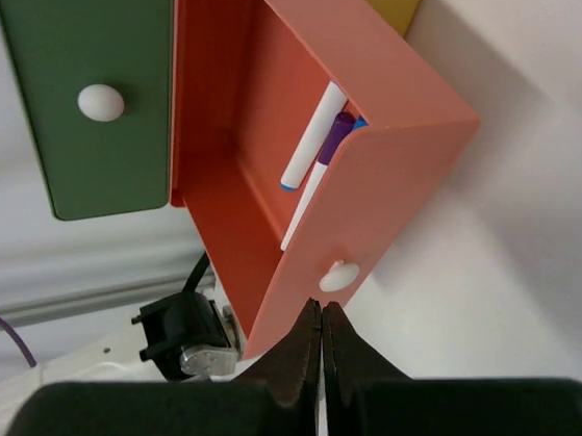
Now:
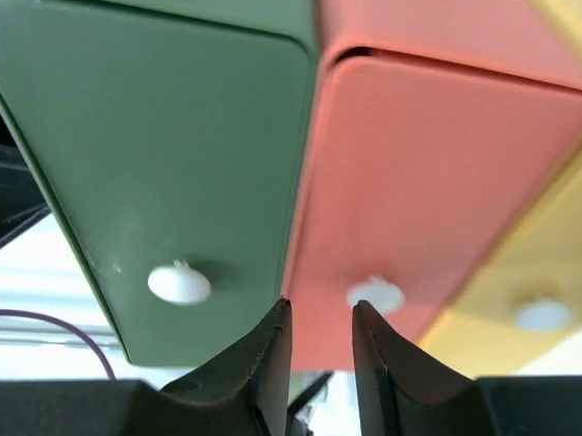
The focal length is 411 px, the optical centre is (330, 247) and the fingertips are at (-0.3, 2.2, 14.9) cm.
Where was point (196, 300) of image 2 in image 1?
[113, 116]
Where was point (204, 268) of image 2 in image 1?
[118, 88]
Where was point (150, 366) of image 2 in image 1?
[72, 219]
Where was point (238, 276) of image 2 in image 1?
[141, 97]
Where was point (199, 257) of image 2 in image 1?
[110, 79]
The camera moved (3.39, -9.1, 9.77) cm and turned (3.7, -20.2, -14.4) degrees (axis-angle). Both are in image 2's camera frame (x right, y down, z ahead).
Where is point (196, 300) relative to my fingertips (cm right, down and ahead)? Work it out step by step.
In image 1: (113, 116)
Lens distortion: small
With the camera's turn undone = (113, 116) rotated by (-3.7, 20.2, 14.4) degrees = (306, 129)
Disparity in y = 129 − 300 = -171 px
Pixels from centre = 129 − 247 = -118 px
Depth = (focal length × move down − pixels from centre × move ahead) ÷ disparity = (411 × (-9.1) − (-118) × 9.77) ÷ (-171) = (-3740.1 − (-1152.86)) ÷ (-171) = -2587.24 ÷ (-171) = 15.1 cm
Right of the camera = (x − centre x) × depth ÷ focal length = (196 − 330) × 15.1 ÷ 411 = -4.9 cm
Down from the camera = (y − centre y) × depth ÷ focal length = (300 − 247) × 15.1 ÷ 411 = 1.9 cm
From the fingertips = (right, down, depth) − fingertips = (-4.9, 1.9, 15.1) − (-0.3, 2.2, 14.9) = (-4.6, -0.3, 0.2) cm
Is that point where the fingertips would close? maybe
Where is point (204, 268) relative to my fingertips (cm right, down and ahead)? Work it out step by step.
In image 1: (118, 88)
Lens distortion: small
With the camera's turn undone = (118, 88) rotated by (-3.7, 20.2, 14.4) degrees = (317, 105)
Disparity in y = 105 − 268 = -163 px
Pixels from centre = 105 − 247 = -142 px
Depth = (focal length × move down − pixels from centre × move ahead) ÷ disparity = (411 × (-9.1) − (-142) × 9.77) ÷ (-163) = (-3740.1 − (-1387.34)) ÷ (-163) = -2352.76 ÷ (-163) = 14.4 cm
Right of the camera = (x − centre x) × depth ÷ focal length = (204 − 330) × 14.4 ÷ 411 = -4.4 cm
Down from the camera = (y − centre y) × depth ÷ focal length = (268 − 247) × 14.4 ÷ 411 = 0.7 cm
From the fingertips = (right, down, depth) − fingertips = (-4.4, 0.7, 14.4) − (-0.3, 2.2, 14.9) = (-4.1, -1.5, -0.5) cm
Is that point where the fingertips would close? maybe
